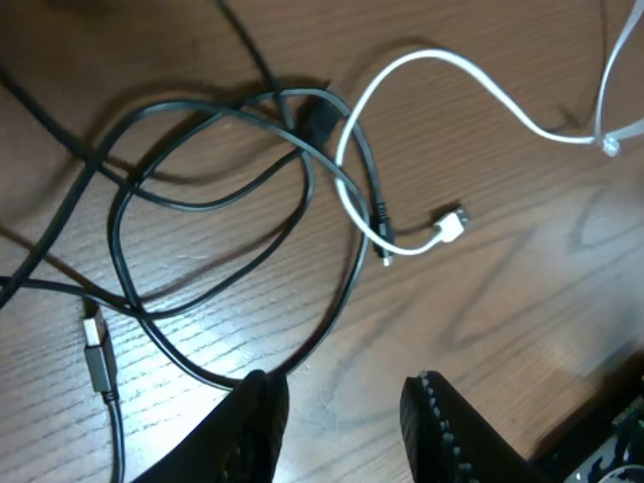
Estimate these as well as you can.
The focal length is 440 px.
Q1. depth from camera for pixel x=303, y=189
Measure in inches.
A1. About 9 inches

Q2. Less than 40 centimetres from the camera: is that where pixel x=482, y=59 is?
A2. Yes

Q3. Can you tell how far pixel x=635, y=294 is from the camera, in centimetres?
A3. About 39 centimetres

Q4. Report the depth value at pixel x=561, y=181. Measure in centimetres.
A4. About 31 centimetres

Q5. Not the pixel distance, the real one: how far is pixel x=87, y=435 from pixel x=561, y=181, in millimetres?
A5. About 326 millimetres

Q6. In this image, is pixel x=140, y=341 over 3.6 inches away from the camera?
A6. Yes

